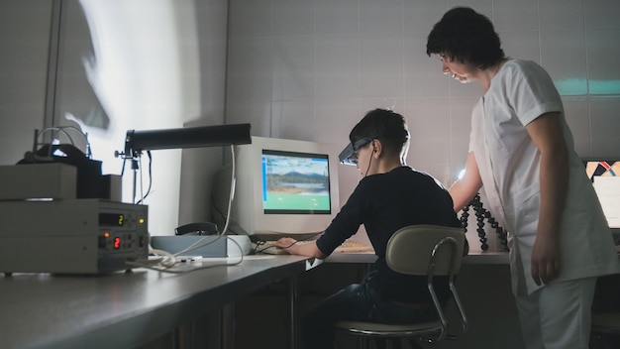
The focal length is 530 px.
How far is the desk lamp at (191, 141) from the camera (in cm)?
137.3
